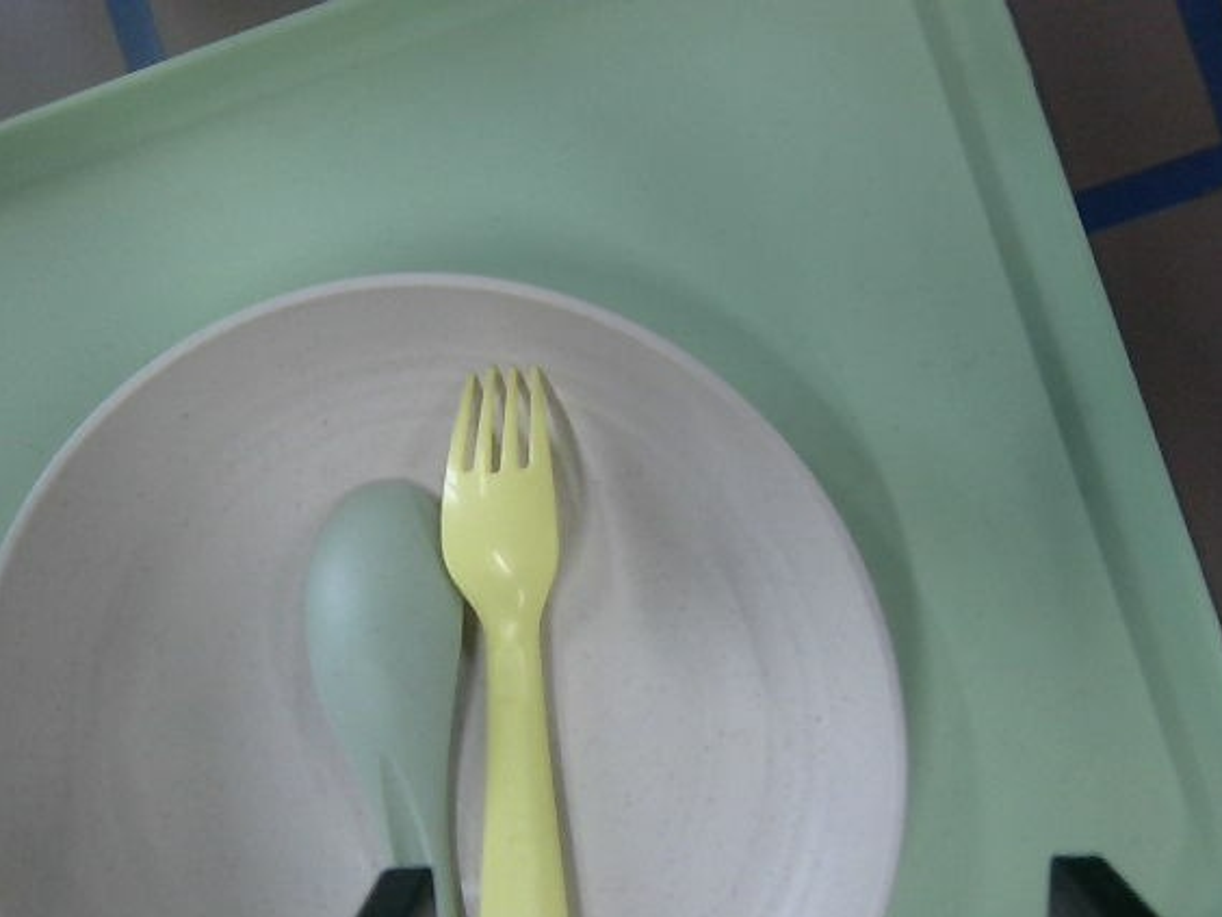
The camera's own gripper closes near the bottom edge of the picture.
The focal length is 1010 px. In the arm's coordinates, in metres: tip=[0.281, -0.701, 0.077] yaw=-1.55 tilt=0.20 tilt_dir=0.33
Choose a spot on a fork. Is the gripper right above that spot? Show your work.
Fork: at (499, 530)
Going straight down, the gripper lands at: (736, 801)
Offset right in the picture ≈ -0.050 m
Offset up in the picture ≈ 0.062 m
Picture right, in the arm's axes = (cos(yaw), sin(yaw)) = (cos(-1.55), sin(-1.55)) = (0.021, -1.000)
Picture up, in the arm's axes = (-sin(yaw), cos(yaw)) = (1.000, 0.021)
Move = offset right × picture right + offset up × picture up = -0.050 × (0.021, -1.000) + 0.062 × (1.000, 0.021) = (0.061, 0.051) m
Target = tip + move = (0.281, -0.701) + (0.061, 0.051) = (0.342, -0.650) m
Length of the move = √(0.061² + 0.051²) = 0.080 m
Lined up (within 0.02 m)? 0.080 ≥ 0.02, so no
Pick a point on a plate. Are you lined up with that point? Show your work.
Plate: at (176, 850)
Going straight down, the gripper lands at: (736, 801)
Offset right in the picture ≈ -0.132 m
Offset up in the picture ≈ -0.011 m
Picture right, in the arm's axes = (cos(yaw), sin(yaw)) = (cos(-1.55), sin(-1.55)) = (0.021, -1.000)
Picture up, in the arm's axes = (-sin(yaw), cos(yaw)) = (1.000, 0.021)
Move = offset right × picture right + offset up × picture up = -0.132 × (0.021, -1.000) + (-0.011) × (1.000, 0.021) = (-0.014, 0.132) m
Target = tip + move = (0.281, -0.701) + (-0.014, 0.132) = (0.267, -0.569) m
Length of the move = √((-0.014)² + 0.132²) = 0.133 m
Lined up (within 0.02 m)? 0.133 ≥ 0.02, so no
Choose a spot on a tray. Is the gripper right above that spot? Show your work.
Tray: at (809, 189)
Going straight down, the gripper lands at: (736, 801)
Offset right in the picture ≈ 0.021 m
Offset up in the picture ≈ 0.141 m
Picture right, in the arm's axes = (cos(yaw), sin(yaw)) = (cos(-1.55), sin(-1.55)) = (0.021, -1.000)
Picture up, in the arm's axes = (-sin(yaw), cos(yaw)) = (1.000, 0.021)
Move = offset right × picture right + offset up × picture up = 0.021 × (0.021, -1.000) + 0.141 × (1.000, 0.021) = (0.141, -0.018) m
Target = tip + move = (0.281, -0.701) + (0.141, -0.018) = (0.422, -0.719) m
Length of the move = √(0.141² + (-0.018)²) = 0.142 m
Lined up (within 0.02 m)? 0.142 ≥ 0.02, so no
